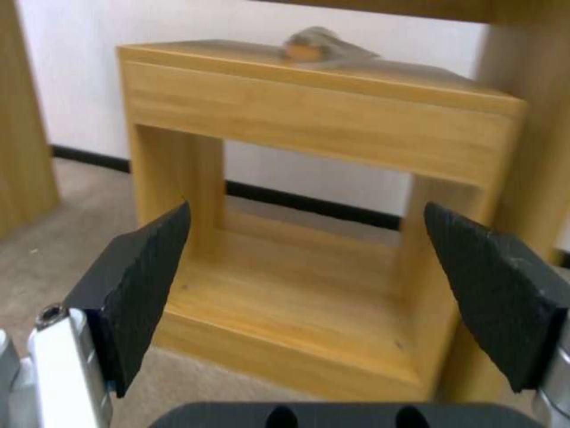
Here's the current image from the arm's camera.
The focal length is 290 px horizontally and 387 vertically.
Quick one: depth of pixel (254, 267)? I need it in centimetres. Answer in a sentence.
I'd say 75.7 cm.
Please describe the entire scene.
A light wooden unit with an open compartment stands on a beige carpet, and a blurry item with an orange-brown part lies on its top. Behind it is a pale wall with a dark strip along its base, and further wooden surfaces appear near the edges of the view. The two dark fingers of a gripper extend into the foreground from the left and right.
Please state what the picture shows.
The picture shows a robotic gripper with two dark fingers facing an open wooden furniture unit that stands on a carpeted floor.
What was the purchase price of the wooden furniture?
The photo cannot show its price.
How far does pixel (254, 267) sit from the open shelf at (309, 296)? I need it in centimetres. Tell me briefly.
roughly 15.9 cm
